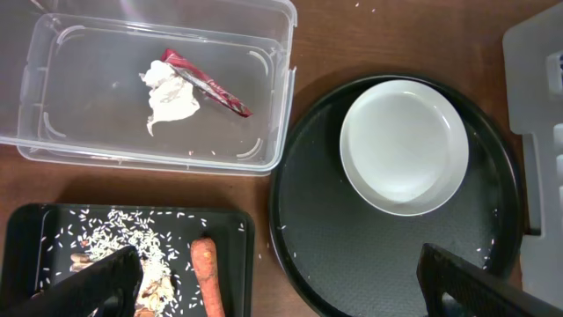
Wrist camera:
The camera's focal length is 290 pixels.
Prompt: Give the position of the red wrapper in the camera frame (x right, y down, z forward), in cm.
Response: (-10.2, -9.8, 34.8)

